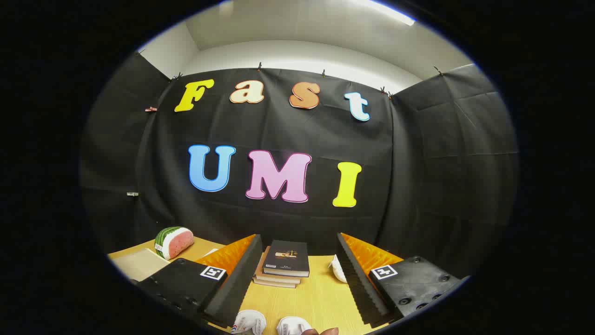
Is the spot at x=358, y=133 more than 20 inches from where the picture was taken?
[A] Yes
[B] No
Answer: [A]
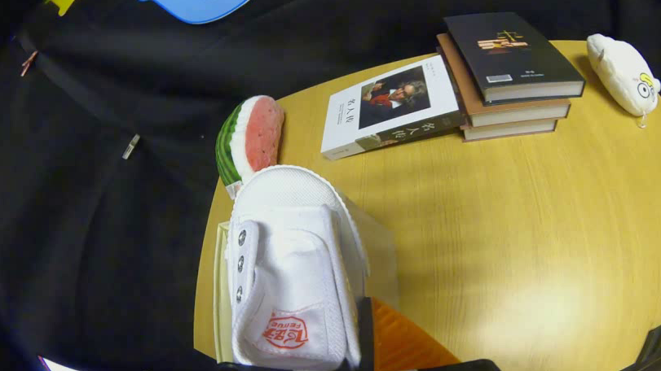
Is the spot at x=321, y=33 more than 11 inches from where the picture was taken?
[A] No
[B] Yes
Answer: [B]
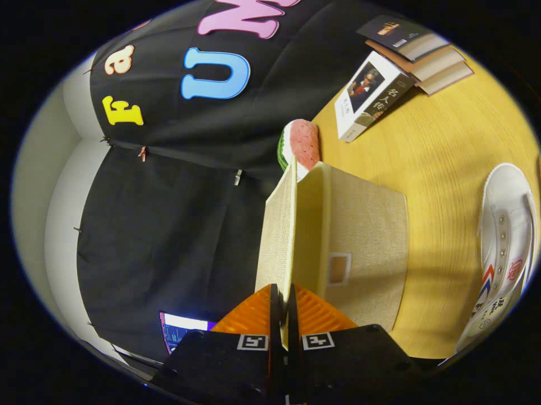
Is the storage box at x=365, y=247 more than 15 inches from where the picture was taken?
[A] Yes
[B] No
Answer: [B]
